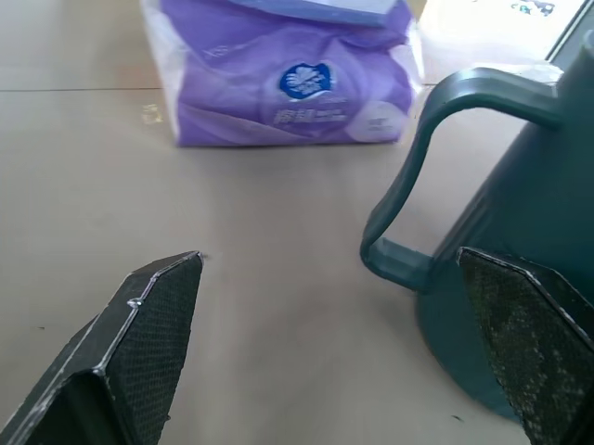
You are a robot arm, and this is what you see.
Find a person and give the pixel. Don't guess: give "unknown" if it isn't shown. unknown
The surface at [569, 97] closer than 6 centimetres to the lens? no
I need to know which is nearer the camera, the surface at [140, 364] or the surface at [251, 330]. the surface at [140, 364]
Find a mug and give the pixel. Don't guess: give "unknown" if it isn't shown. [520, 233]
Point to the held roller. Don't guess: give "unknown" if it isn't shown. unknown
